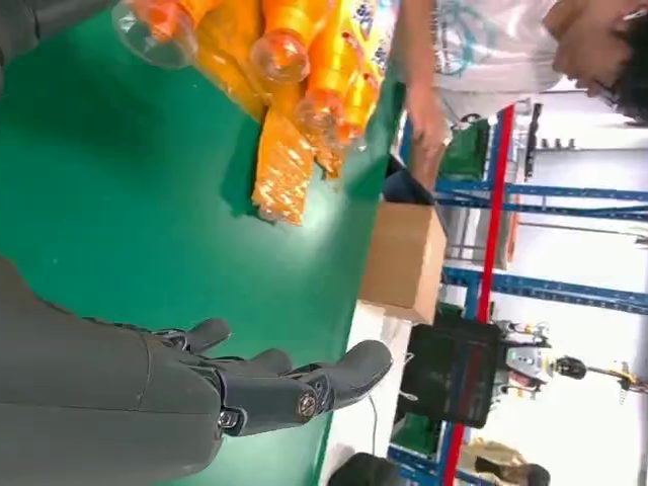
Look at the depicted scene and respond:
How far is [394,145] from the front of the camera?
97.9 cm

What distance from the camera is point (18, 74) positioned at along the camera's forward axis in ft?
0.847

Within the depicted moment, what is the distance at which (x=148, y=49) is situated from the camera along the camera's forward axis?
0.328 meters

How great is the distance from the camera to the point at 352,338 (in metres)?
0.887

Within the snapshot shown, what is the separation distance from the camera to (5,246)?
26.2cm

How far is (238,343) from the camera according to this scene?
52.1 centimetres

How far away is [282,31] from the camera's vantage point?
435mm

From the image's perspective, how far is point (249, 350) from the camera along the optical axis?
21.61 inches

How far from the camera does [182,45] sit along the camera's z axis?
1.075ft
